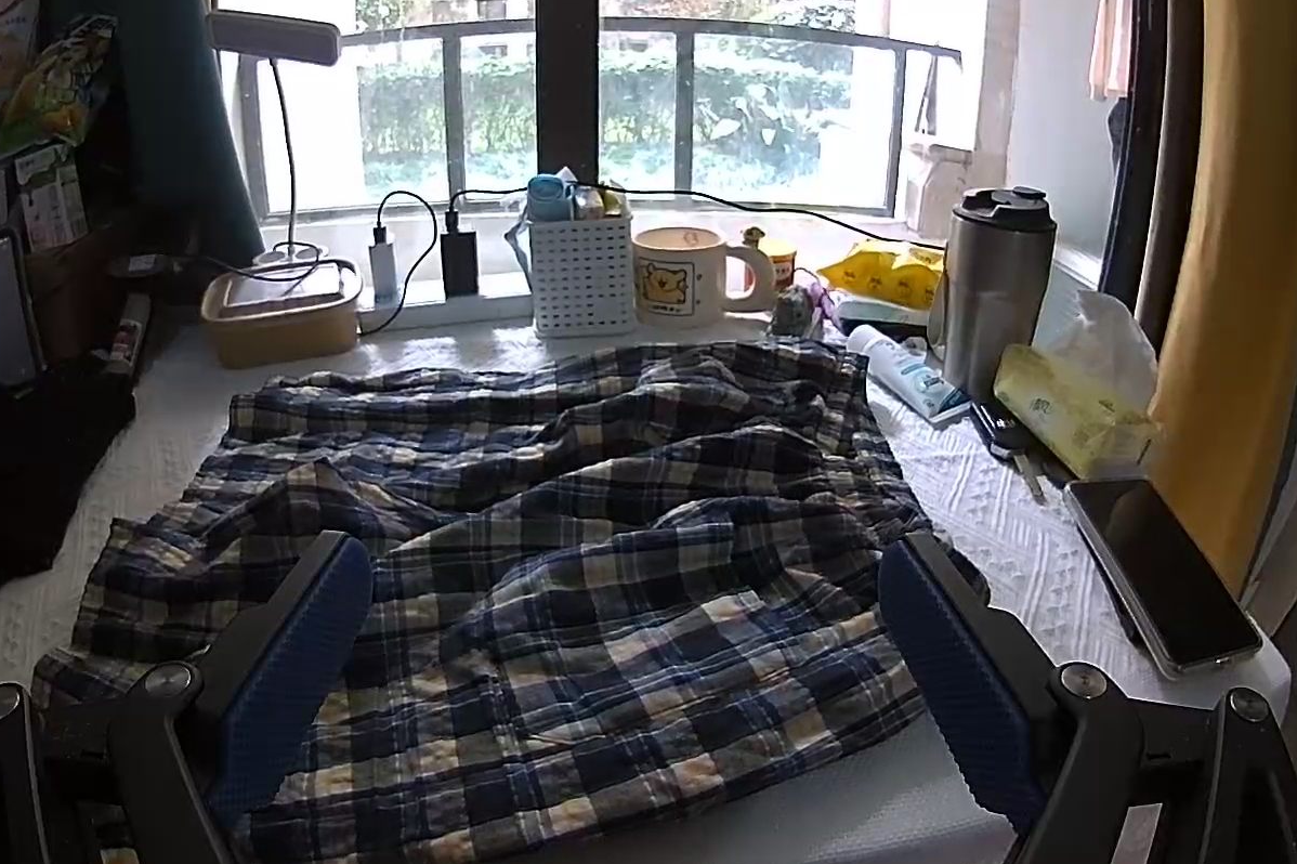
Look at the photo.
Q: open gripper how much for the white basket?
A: Roughly 3.7in
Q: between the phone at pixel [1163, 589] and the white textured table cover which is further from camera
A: The phone
